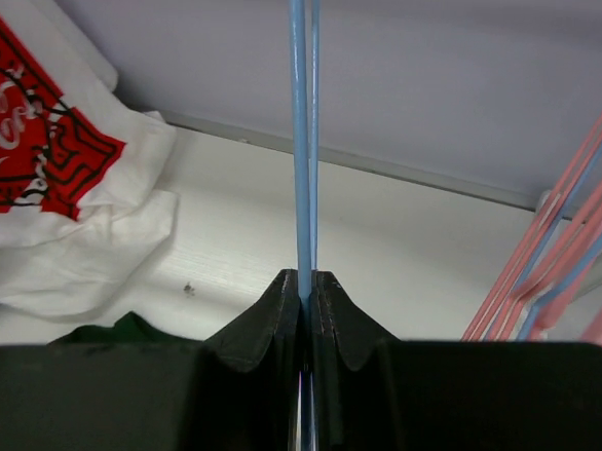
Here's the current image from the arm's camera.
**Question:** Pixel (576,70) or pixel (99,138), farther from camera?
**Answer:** Pixel (99,138).

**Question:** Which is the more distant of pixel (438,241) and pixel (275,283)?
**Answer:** Pixel (438,241).

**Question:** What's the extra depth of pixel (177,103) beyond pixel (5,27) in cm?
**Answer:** 18.8 cm.

